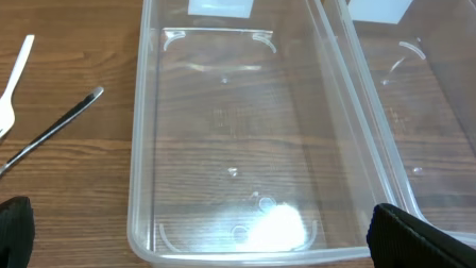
If a printer prints this photo starting from its bottom edge, which of the pale silvery utensil handle at column 21, row 61 or the white fork at column 2, row 114 gets printed first? Answer: The white fork
If a scanner read this picture from top to bottom, which of the pale silvery utensil handle at column 21, row 61 or the white fork at column 2, row 114 would get scanned first? Answer: The pale silvery utensil handle
